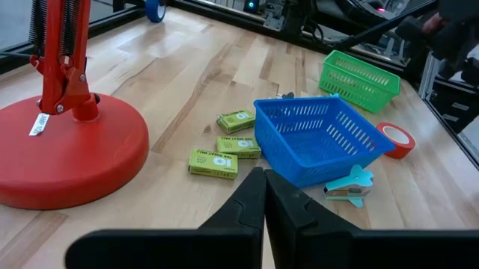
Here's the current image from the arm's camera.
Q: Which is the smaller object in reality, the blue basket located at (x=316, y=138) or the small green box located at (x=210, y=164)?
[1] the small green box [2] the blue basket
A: [1] the small green box
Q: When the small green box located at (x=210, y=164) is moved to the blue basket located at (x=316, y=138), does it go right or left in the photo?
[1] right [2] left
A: [1] right
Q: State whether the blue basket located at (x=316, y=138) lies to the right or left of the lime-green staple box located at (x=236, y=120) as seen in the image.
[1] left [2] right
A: [2] right
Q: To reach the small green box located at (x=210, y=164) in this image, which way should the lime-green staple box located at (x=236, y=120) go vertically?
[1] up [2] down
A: [2] down
